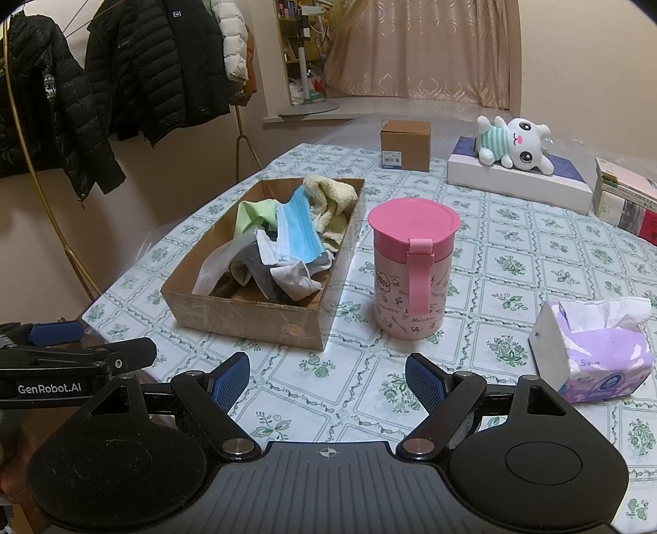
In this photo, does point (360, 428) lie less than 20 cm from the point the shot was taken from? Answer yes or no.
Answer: No
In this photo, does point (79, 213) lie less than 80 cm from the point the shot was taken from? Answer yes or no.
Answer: No
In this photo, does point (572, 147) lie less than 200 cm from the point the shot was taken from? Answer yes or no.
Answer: Yes
